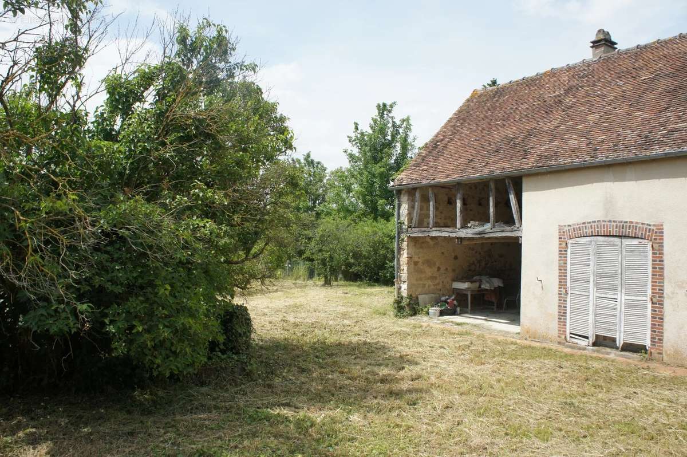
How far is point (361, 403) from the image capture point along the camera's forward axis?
620 centimetres

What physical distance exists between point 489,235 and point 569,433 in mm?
6501

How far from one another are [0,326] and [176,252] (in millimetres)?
2580

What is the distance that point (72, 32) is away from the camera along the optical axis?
5406 mm

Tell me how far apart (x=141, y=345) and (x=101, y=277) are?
88 centimetres

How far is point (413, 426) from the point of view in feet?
17.8

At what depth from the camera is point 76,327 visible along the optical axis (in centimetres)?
506

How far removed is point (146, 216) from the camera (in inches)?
199

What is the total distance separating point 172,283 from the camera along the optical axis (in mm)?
5344

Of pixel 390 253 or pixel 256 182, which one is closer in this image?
pixel 256 182

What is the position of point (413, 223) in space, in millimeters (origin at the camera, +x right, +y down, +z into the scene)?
(1860, -130, 13375)

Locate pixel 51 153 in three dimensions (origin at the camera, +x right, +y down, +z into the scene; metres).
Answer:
(-3.07, -0.78, 5.25)

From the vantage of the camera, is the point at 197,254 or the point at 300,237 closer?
the point at 197,254

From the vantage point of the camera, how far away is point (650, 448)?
16.0ft

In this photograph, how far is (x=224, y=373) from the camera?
23.8 ft

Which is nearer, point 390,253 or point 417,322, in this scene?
point 417,322

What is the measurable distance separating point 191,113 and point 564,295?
7.63 metres

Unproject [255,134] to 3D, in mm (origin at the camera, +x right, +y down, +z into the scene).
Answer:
(-1331, -1409, 7527)

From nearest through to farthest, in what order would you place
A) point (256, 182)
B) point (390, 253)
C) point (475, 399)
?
point (475, 399) → point (256, 182) → point (390, 253)

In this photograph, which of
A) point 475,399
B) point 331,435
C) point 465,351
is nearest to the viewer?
point 331,435

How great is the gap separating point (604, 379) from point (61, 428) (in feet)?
23.0

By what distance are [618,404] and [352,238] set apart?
15.8 m

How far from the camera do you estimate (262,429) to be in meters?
5.30
